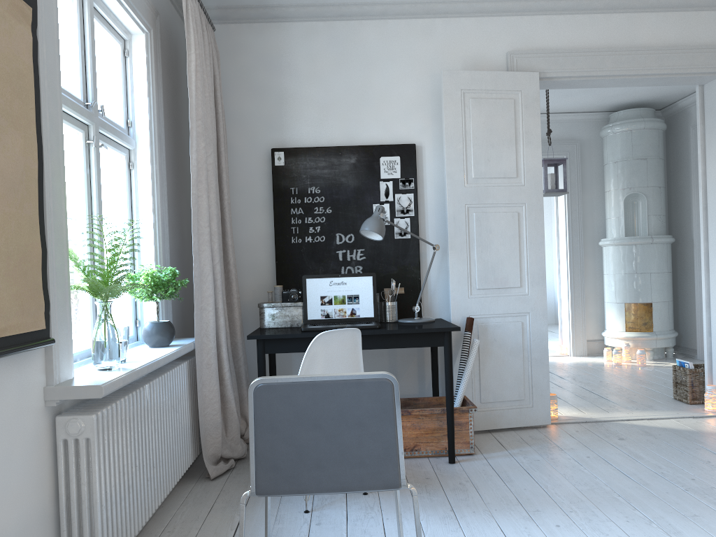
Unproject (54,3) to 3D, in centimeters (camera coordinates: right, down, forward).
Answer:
(-103, -94, 211)

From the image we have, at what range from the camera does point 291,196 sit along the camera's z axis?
4058 millimetres

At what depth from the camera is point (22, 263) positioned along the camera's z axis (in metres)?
1.80

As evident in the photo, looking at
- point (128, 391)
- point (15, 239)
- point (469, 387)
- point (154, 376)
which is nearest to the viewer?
point (15, 239)

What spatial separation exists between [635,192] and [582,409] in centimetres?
313

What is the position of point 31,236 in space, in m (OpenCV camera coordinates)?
(-0.98, -0.13, 1.86)

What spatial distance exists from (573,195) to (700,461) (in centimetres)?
438

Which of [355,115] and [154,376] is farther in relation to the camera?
[355,115]

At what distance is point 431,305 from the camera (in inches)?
163

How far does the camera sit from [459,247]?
3.99 meters

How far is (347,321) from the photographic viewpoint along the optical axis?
375 cm

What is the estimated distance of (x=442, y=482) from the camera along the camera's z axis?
314cm

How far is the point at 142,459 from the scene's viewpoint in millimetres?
2454

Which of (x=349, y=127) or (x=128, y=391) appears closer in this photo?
(x=128, y=391)

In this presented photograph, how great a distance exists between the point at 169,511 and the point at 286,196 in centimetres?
205

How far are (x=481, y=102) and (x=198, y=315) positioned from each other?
2.24 metres

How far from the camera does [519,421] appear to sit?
13.3ft

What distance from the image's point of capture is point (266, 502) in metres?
2.23

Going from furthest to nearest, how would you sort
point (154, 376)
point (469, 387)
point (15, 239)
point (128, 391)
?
point (469, 387) → point (154, 376) → point (128, 391) → point (15, 239)

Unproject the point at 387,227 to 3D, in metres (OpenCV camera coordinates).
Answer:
(0.20, -0.34, 4.08)

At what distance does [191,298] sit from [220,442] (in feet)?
3.28

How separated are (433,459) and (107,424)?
1.98 metres

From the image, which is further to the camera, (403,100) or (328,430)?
(403,100)
